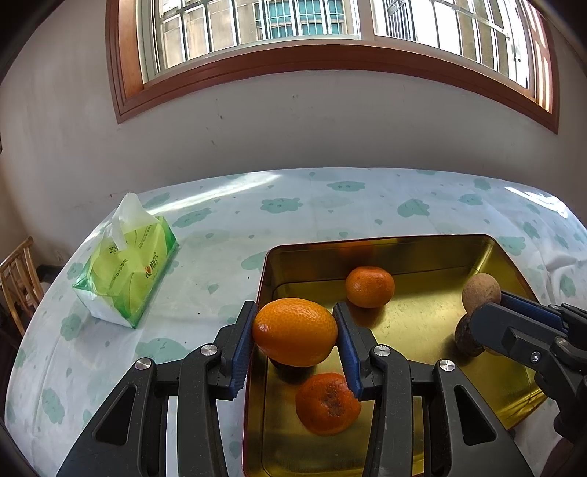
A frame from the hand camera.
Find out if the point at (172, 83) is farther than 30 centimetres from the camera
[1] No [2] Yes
2
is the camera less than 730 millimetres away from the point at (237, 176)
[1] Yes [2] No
1
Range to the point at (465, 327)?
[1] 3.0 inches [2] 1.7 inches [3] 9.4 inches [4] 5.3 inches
4
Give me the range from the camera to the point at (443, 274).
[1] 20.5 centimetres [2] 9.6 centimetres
1
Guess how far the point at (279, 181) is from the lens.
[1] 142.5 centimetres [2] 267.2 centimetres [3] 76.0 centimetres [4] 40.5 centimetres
4
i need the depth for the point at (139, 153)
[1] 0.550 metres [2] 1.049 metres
1
